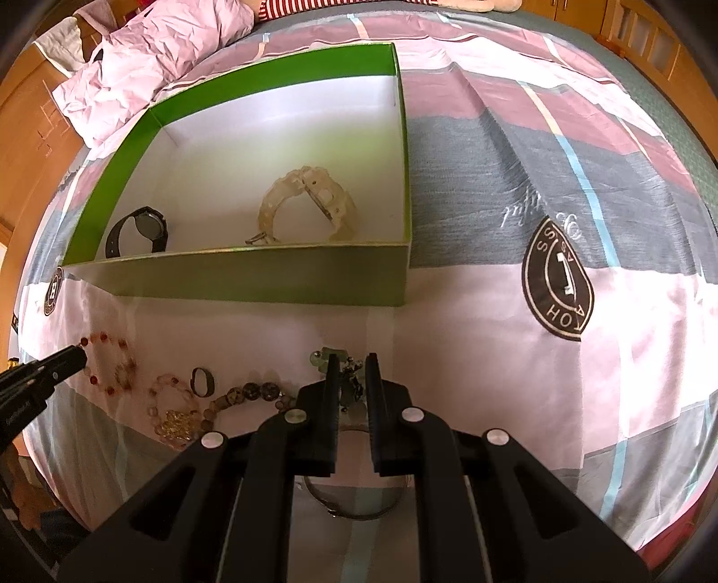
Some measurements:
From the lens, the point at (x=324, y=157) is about 208mm away.
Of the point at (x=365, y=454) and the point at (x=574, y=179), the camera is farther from the point at (x=574, y=179).
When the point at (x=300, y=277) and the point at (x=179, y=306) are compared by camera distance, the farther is the point at (x=179, y=306).
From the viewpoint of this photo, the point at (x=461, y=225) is 171mm away.
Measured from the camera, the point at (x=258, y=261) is 111mm away.
